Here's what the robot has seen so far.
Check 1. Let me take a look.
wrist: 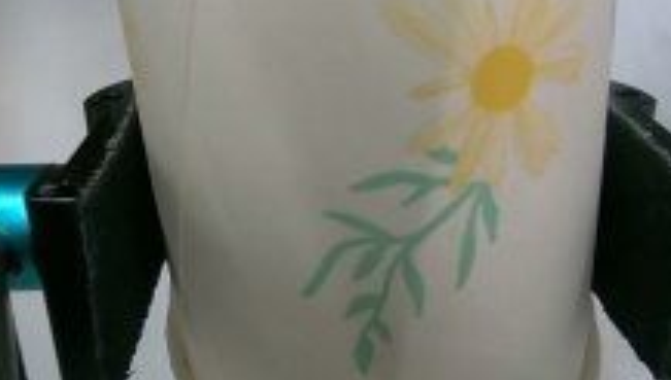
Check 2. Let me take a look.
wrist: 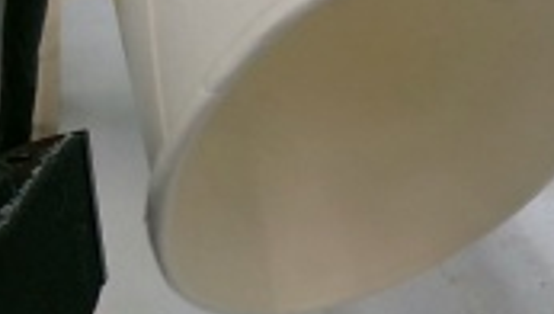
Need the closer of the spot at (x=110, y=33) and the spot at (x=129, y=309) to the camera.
Going with the spot at (x=129, y=309).
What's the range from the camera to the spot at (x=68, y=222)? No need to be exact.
It's 10 cm away.
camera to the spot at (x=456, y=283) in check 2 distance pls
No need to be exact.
That's 25 cm.
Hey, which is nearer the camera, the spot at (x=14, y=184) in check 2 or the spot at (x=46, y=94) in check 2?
That would be the spot at (x=14, y=184) in check 2.
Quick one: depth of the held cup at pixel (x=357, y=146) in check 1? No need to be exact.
7 cm, roughly.
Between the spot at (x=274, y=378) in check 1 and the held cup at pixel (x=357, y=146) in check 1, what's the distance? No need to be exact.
I'd say 3 cm.
